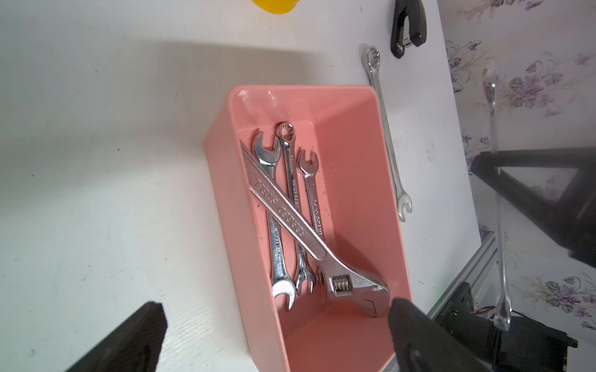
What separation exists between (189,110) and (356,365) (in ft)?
0.84

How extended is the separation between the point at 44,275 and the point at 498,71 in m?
0.84

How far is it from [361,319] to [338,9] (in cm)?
38.1

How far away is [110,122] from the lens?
168 mm

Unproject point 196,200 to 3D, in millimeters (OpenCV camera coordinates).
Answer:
(-91, 12, 206)

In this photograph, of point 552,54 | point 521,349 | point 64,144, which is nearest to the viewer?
point 64,144

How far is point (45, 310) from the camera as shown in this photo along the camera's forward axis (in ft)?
0.47

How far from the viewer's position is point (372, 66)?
0.37 meters

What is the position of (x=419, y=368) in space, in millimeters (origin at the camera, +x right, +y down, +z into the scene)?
(39, 56, 84)

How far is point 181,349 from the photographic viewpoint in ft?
0.64

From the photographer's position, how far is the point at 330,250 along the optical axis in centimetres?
25.3

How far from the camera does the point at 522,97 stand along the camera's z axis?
578mm

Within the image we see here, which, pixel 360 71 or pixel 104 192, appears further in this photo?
pixel 360 71

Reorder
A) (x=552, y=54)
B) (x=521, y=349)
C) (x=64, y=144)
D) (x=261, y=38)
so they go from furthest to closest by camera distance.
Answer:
(x=552, y=54), (x=521, y=349), (x=261, y=38), (x=64, y=144)

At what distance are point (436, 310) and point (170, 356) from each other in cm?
44.8

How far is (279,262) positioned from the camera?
25.0 cm

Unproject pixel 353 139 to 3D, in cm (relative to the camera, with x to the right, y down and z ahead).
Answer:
(6.0, -4.8, 26.6)

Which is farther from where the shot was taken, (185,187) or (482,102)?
(482,102)

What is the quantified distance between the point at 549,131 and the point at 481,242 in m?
0.27

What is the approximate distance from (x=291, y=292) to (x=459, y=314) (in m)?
0.39

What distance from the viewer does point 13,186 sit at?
0.14 m

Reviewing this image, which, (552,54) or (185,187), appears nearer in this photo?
(185,187)

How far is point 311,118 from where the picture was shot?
0.919 feet
